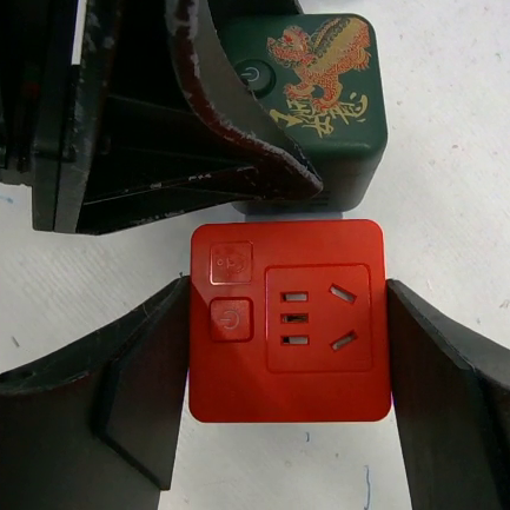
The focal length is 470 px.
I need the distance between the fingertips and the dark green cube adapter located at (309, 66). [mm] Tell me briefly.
Distance is 74 mm.

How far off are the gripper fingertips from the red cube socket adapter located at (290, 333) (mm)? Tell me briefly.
Distance is 19 mm.

